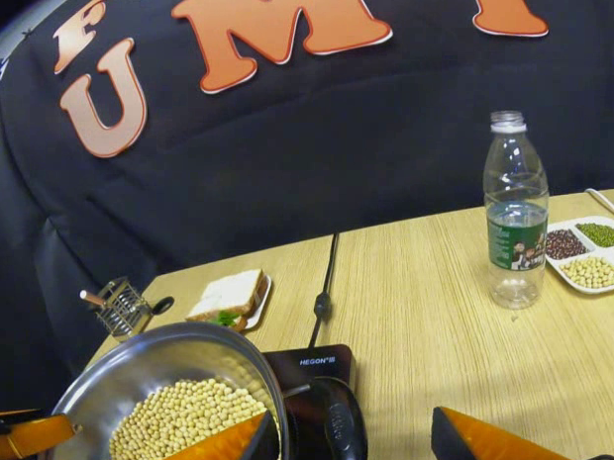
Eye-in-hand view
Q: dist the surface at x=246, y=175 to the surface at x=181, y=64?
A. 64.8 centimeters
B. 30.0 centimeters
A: B
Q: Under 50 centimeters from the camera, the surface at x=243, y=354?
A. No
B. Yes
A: B
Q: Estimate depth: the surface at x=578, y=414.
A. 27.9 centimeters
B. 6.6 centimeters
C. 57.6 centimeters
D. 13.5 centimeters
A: D
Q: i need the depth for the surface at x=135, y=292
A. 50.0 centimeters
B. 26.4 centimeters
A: A
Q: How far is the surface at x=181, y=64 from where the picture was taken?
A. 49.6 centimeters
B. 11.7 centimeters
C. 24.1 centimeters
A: A
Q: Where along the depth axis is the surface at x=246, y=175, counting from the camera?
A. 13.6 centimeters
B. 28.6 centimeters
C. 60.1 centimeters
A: C
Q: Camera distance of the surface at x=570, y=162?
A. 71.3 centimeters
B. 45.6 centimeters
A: B
